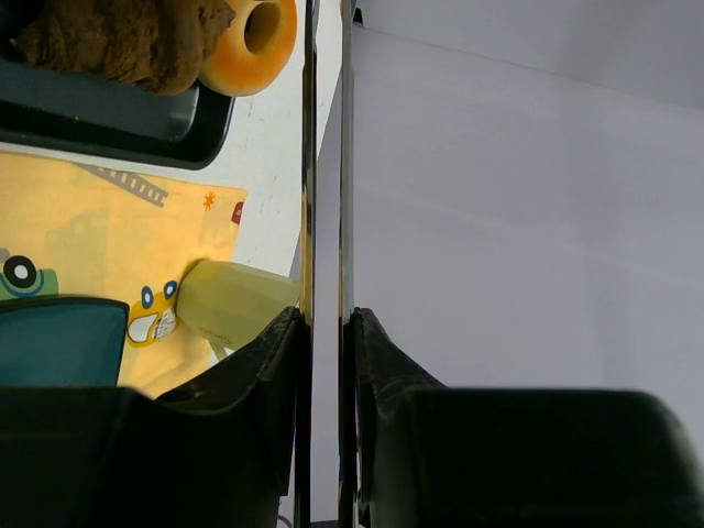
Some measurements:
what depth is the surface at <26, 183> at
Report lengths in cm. In this image, the depth of the surface at <26, 183> is roughly 21.6 cm.
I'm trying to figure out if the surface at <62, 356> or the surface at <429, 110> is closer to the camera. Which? When the surface at <62, 356> and the surface at <429, 110> are compared by distance to the camera, the closer is the surface at <62, 356>.
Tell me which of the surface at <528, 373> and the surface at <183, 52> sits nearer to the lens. Between the surface at <528, 373> and the surface at <183, 52>, the one that comes first in depth is the surface at <183, 52>.
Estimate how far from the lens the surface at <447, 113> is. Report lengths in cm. The camera sees the surface at <447, 113> at a depth of 70.9 cm.
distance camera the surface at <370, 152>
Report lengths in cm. In this image, the depth of the surface at <370, 152> is roughly 74.1 cm.
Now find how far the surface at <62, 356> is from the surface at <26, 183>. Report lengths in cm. A string stretched from the surface at <26, 183> to the surface at <62, 356> would measure 9.9 cm.
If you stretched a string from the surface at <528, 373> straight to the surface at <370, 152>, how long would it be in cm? The vector from the surface at <528, 373> to the surface at <370, 152> has a length of 46.8 cm.
